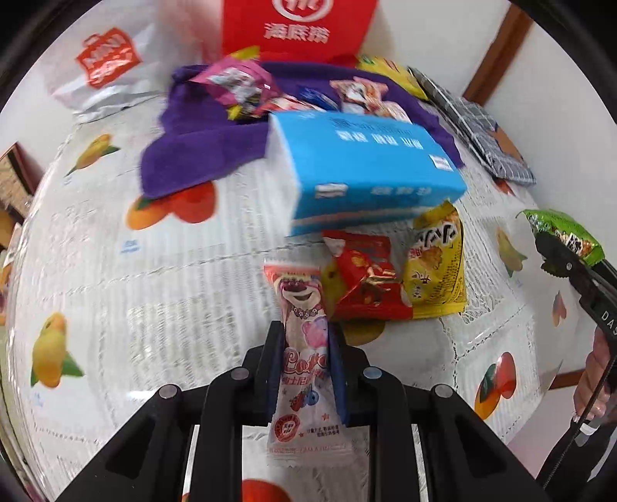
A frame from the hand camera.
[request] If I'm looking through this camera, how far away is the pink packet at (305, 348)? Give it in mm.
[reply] roughly 100 mm
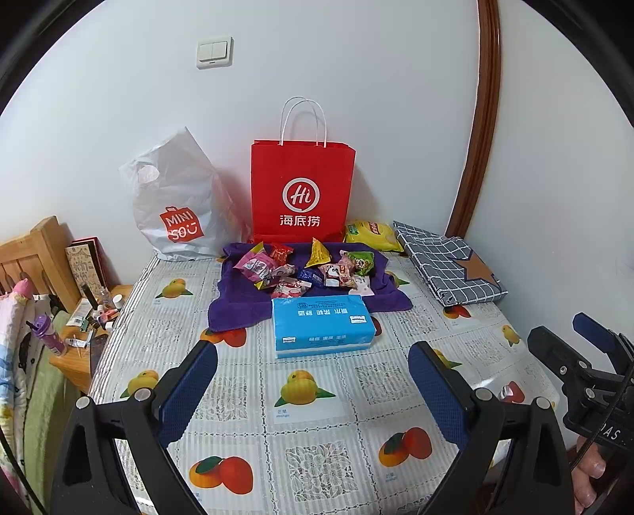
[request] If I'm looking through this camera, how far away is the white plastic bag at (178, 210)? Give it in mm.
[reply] roughly 464 mm
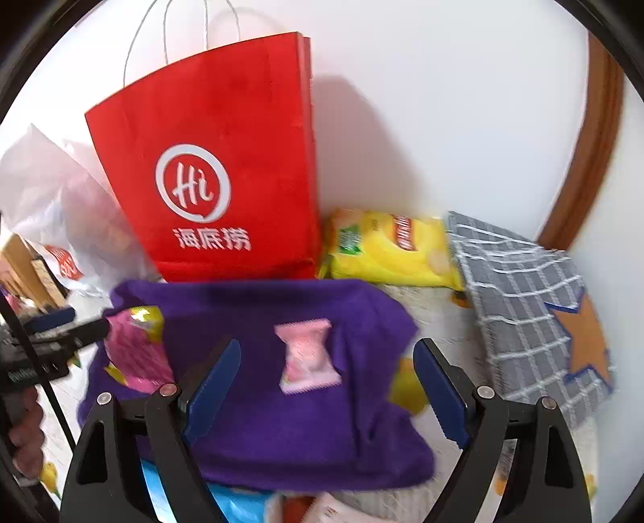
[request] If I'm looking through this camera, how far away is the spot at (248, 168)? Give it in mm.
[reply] roughly 184 mm
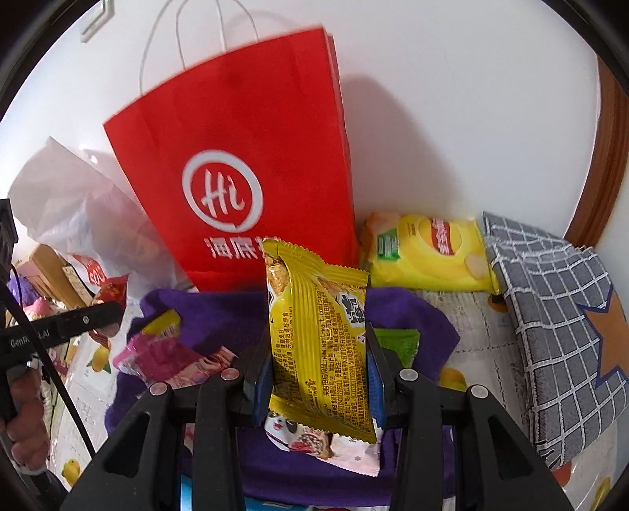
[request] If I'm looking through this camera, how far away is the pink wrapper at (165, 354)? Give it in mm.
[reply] roughly 199 mm
